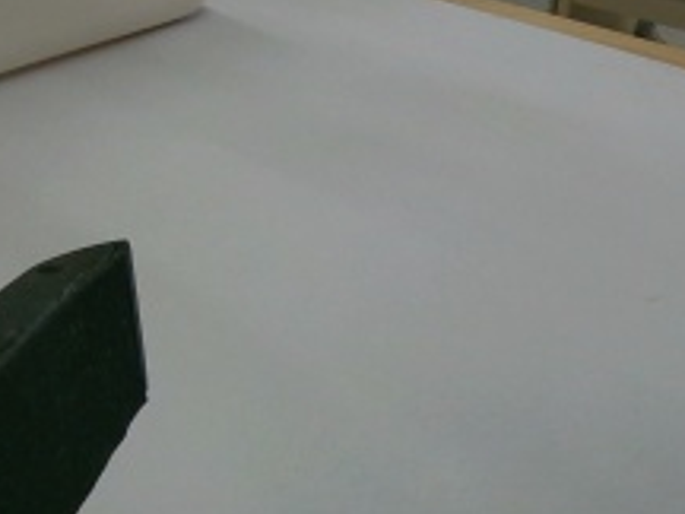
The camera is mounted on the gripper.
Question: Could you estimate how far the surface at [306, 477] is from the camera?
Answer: 17.7 cm

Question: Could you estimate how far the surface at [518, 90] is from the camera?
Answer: 36.5 cm

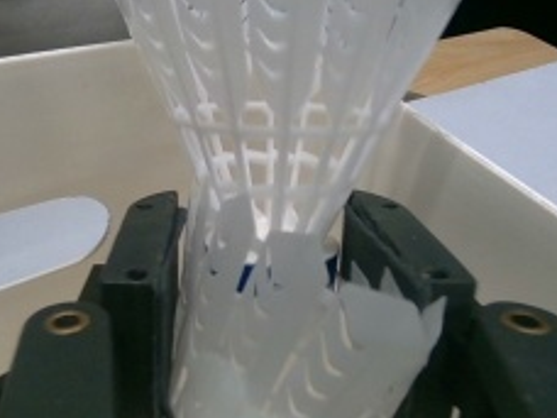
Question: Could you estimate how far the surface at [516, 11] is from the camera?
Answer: 133.3 cm

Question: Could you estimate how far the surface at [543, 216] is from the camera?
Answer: 8.9 cm

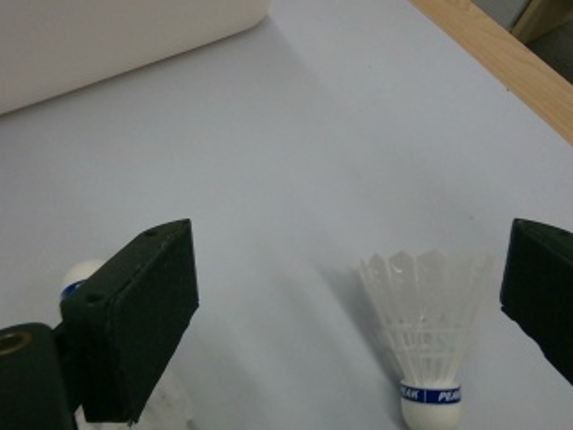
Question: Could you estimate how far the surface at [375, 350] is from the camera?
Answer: 18.9 cm

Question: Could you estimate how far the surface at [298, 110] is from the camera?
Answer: 26.0 cm

